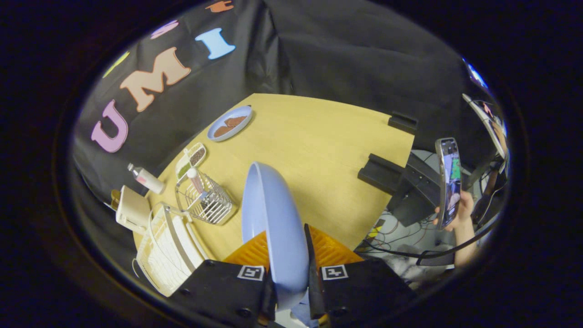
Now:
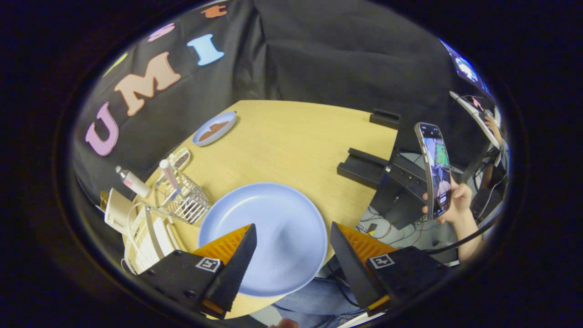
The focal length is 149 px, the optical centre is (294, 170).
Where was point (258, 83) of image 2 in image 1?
[271, 76]
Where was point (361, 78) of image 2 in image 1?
[377, 74]
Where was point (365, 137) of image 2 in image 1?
[383, 141]
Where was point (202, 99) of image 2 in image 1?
[214, 93]
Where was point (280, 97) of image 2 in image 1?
[293, 90]
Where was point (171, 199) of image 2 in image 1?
[195, 201]
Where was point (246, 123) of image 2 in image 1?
[262, 119]
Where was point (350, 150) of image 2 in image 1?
[370, 156]
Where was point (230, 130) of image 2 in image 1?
[246, 126]
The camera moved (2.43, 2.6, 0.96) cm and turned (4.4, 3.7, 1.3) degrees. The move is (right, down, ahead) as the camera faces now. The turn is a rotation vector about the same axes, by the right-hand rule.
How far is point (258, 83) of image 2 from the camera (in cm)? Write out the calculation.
Match in image 1: (271, 76)
Lens distortion: too large to triangulate
Depth by eye ~ 86.1 cm
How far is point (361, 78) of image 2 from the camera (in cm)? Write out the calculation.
Match in image 1: (377, 74)
Lens distortion: too large to triangulate
Depth by eye ~ 60.4 cm
